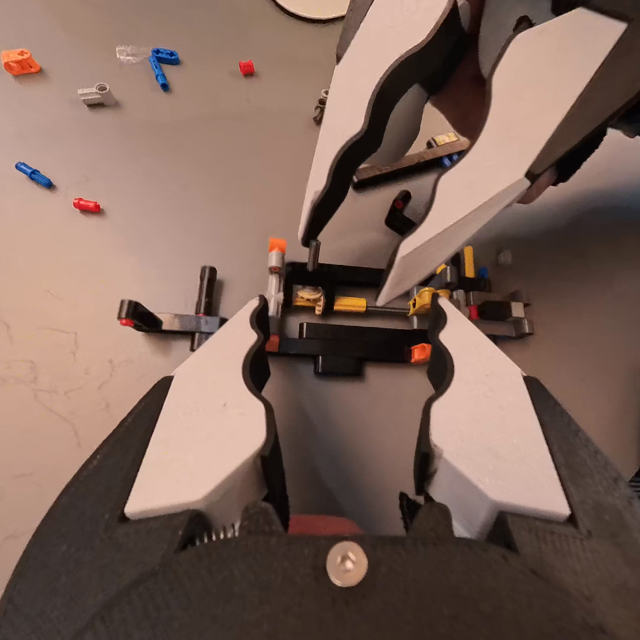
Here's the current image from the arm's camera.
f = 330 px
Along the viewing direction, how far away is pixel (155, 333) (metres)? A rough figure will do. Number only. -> 0.16
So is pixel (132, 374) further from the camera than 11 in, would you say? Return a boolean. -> false
